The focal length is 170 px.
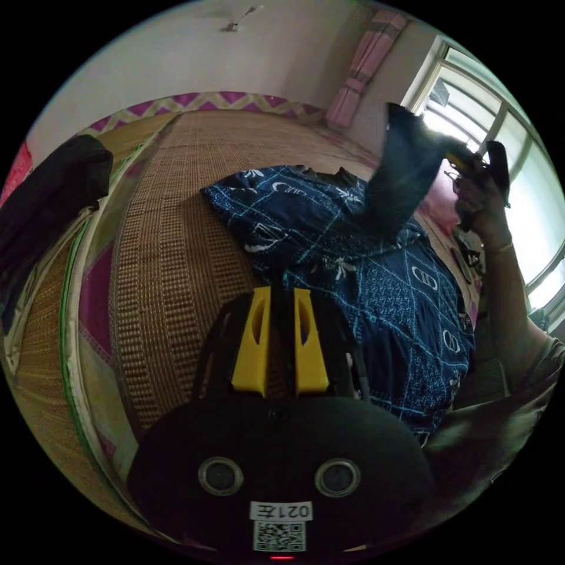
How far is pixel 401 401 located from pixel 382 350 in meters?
0.094

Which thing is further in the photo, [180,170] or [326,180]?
[326,180]

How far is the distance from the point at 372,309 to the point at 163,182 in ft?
1.713

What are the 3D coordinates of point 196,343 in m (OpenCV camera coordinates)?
(-0.109, 0.068, 0.178)

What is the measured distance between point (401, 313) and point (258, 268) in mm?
258

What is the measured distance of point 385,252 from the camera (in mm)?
328

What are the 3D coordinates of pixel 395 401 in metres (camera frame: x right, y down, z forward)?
(0.164, 0.171, 0.183)

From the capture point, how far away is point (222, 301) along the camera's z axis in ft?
0.689

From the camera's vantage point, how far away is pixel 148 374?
139mm

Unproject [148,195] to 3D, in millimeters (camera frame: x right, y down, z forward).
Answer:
(-306, -202, 259)

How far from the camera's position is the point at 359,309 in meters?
0.239

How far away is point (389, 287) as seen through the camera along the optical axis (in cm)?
28.1

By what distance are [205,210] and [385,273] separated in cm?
37.3

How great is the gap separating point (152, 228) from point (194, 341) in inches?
8.55

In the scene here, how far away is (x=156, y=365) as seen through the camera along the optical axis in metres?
0.148

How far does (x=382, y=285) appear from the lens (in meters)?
0.277

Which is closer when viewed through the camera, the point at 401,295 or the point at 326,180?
the point at 401,295

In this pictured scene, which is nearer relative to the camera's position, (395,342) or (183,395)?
(183,395)

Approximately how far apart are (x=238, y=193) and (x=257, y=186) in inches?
2.27

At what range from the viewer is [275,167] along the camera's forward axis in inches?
16.02

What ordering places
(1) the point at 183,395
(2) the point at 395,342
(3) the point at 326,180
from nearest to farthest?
(1) the point at 183,395, (2) the point at 395,342, (3) the point at 326,180

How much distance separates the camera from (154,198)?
26.0 cm

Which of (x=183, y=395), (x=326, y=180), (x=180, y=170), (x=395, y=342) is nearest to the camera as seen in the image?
(x=183, y=395)
